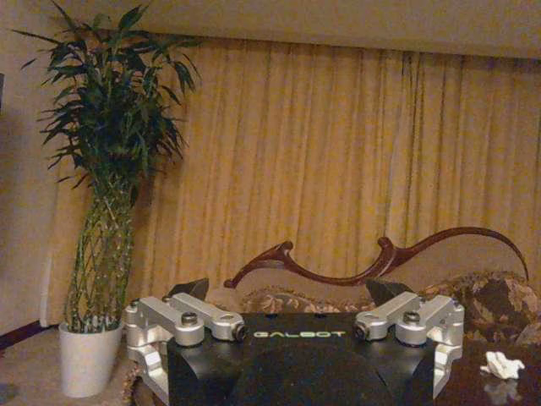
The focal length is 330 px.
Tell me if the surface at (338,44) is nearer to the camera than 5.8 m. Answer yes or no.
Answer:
yes
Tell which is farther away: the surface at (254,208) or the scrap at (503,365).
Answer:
Farther: the surface at (254,208)
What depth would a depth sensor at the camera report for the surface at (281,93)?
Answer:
Maybe 2.45 m.
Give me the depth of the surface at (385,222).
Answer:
The depth is 2.39 m.
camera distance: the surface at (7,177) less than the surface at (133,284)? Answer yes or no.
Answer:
yes
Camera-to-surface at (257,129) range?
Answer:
The camera is 2.45 m from the surface at (257,129).
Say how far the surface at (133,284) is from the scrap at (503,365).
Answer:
Around 2.36 m, point to point.
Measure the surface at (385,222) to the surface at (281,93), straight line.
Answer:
Around 1.21 m.
